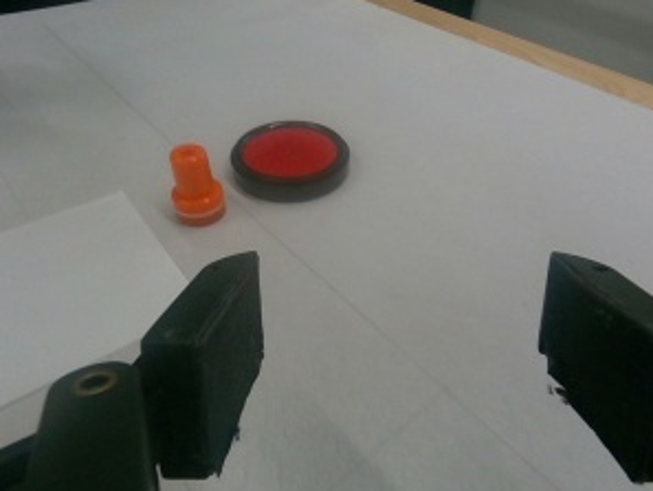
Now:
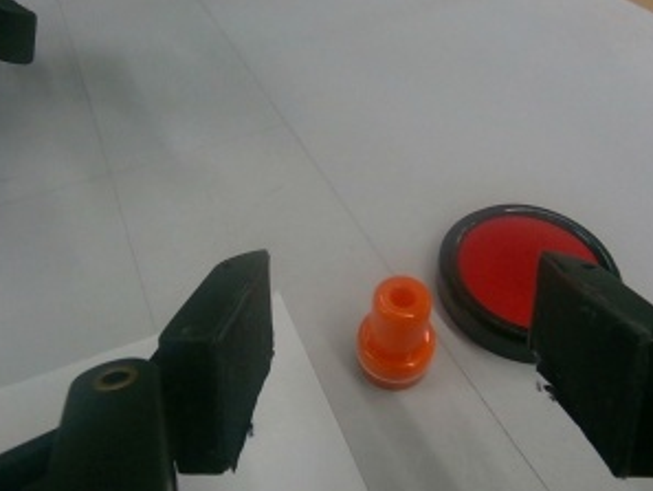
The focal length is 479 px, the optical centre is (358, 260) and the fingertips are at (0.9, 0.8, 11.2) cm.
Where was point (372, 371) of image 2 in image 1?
[182, 211]
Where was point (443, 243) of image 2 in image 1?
[234, 146]
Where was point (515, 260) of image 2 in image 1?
[282, 149]
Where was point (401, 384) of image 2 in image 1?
[203, 218]
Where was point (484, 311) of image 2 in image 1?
[260, 174]
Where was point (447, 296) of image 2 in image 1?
[236, 173]
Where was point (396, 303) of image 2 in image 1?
[183, 155]
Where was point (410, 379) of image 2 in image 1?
[210, 212]
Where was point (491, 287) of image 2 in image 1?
[264, 163]
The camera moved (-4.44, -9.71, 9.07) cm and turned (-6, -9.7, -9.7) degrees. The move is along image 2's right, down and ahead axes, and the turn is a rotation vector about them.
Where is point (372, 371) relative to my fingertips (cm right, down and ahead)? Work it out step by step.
In image 1: (182, 211)
Lens distortion: small
Corrected for the turn = (182, 211) rotated by (6, 9.7, 9.7) degrees = (281, 141)
Parallax in y = 141 - 371 = -230 px
Pixels from centre = 141 - 260 = -119 px
Depth = (focal length * move down - pixels from centre * move ahead) / parallax = (479 * (-9.71) - (-119) * 9.07) / (-230) = (-4651.09 - (-1079.33)) / (-230) = -3571.76 / (-230) = 15.5 cm
Right of the camera = (x - centre x) * depth / focal length = (372 - 358) * 15.5 / 479 = 0.5 cm
Down from the camera = (y - centre y) * depth / focal length = (371 - 260) * 15.5 / 479 = 3.6 cm
From the fingertips = (right, down, depth) - fingertips = (0.5, 3.6, 15.5) - (0.9, 0.8, 11.2) = (-0.4, 2.8, 4.3) cm
Is that point where the fingertips would close? no
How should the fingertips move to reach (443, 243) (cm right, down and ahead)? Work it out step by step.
In image 1: (234, 146)
Lens distortion: small
Corrected for the turn = (234, 146) rotated by (6, 9.7, 9.7) degrees = (340, 82)
Parallax in y = 82 - 243 = -161 px
Pixels from centre = 82 - 260 = -178 px
Depth = (focal length * move down - pixels from centre * move ahead) / parallax = (479 * (-9.71) - (-178) * 9.07) / (-161) = (-4651.09 - (-1614.46)) / (-161) = -3036.63 / (-161) = 18.9 cm
Right of the camera = (x - centre x) * depth / focal length = (443 - 358) * 18.9 / 479 = 3.4 cm
Down from the camera = (y - centre y) * depth / focal length = (243 - 260) * 18.9 / 479 = -0.7 cm
From the fingertips = (right, down, depth) - fingertips = (3.4, -0.7, 18.9) - (0.9, 0.8, 11.2) = (2.5, -1.5, 7.7) cm
Is that point where the fingertips would close? no
